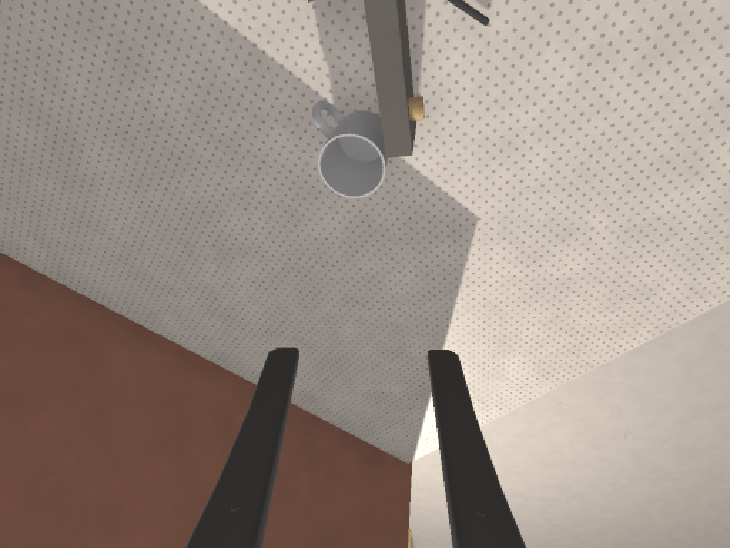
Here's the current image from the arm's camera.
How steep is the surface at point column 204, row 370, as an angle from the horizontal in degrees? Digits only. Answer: 90
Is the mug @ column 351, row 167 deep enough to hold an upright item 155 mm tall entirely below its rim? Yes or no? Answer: no
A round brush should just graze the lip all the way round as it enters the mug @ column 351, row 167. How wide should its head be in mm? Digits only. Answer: 67
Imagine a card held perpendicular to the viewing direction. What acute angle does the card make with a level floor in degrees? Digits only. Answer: 39
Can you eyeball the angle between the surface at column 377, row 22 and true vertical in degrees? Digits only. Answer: 90
